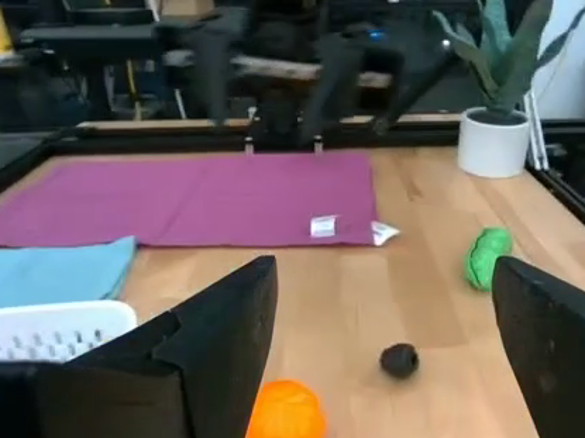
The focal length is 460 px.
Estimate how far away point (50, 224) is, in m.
0.509
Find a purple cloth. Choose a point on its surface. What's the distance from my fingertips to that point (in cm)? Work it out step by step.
Where the fingertips would meet: at (389, 280), depth ≈ 11.0 cm
Purple cloth: at (234, 200), depth ≈ 56.0 cm
Ahead = object depth − fingertip depth = 56.0 − 11.0 = 45.0 cm
Right of the fingertips ≈ -14.8 cm
Down from the fingertips ≈ -1.9 cm
Distance = √(ahead² + right² + down²) = √(45.0² + (-14.8)² + (-1.9)²) = 47.4 cm
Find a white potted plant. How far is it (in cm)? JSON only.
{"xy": [503, 62], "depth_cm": 56.7}
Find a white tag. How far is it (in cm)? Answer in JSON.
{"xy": [385, 231], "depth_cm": 48.9}
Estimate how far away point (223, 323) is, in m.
0.072
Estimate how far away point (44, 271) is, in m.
0.430
